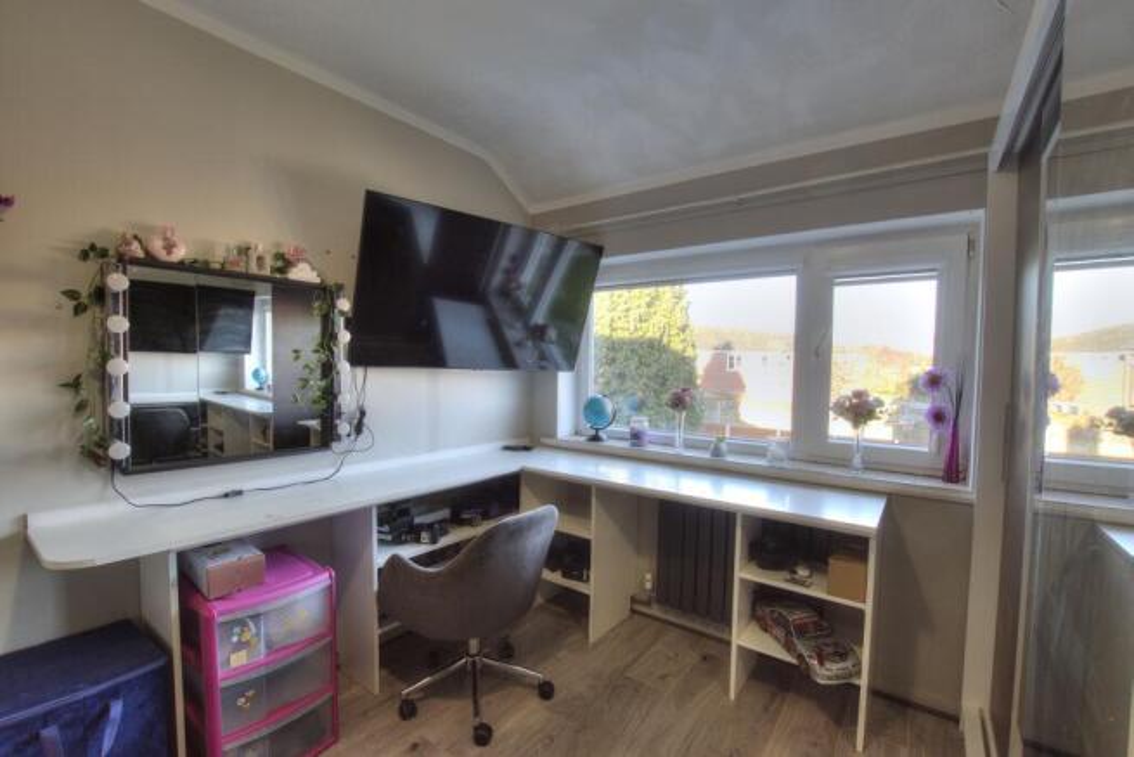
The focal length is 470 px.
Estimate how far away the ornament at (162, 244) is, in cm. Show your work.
Endpoints: (143, 246), (186, 246)
Actual size ≈ 13.6 cm
Size in the image = 186 − 143 = 43 px
Depth = focal length × actual size ÷ size in the image = 470 × 13.6 ÷ 43 = 148.7 cm
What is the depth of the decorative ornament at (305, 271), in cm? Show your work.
Endpoints: (286, 273), (321, 280)
Actual size ≈ 14.0 cm
Size in the image = √((321 − 286)² + (280 − 273)²) = 36 px
Depth = focal length × actual size ÷ size in the image = 470 × 14.0 ÷ 36 = 182.8 cm
